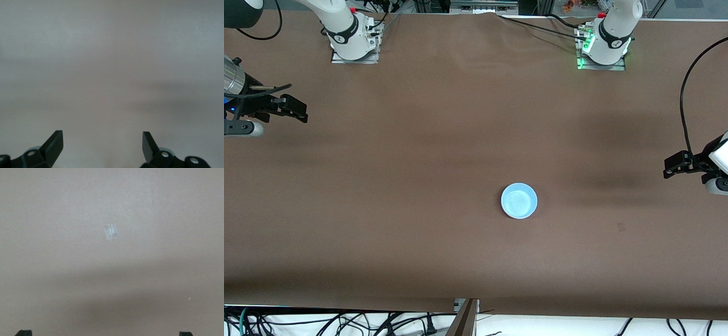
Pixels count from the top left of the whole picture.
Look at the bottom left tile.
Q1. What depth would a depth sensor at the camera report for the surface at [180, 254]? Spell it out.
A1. Four hundred ninety-seven millimetres

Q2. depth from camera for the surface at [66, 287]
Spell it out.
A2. Five hundred eleven millimetres

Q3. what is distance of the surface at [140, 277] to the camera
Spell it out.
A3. Five hundred five millimetres

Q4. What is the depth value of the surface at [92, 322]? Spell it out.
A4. Five hundred nineteen millimetres

